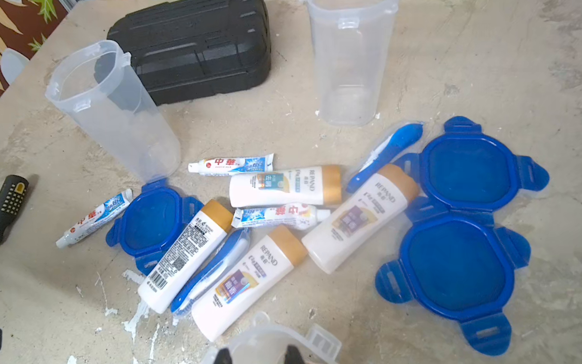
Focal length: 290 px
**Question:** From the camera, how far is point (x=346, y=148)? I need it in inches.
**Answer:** Its depth is about 13.8in.

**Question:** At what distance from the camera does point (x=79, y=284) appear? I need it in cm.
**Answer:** 30.7cm or so.

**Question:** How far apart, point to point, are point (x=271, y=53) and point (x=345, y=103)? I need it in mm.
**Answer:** ~178mm

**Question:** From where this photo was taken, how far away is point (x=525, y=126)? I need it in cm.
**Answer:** Its depth is about 33.4cm.

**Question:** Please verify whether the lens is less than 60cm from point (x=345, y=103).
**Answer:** Yes.

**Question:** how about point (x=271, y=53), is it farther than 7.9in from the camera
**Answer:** Yes.

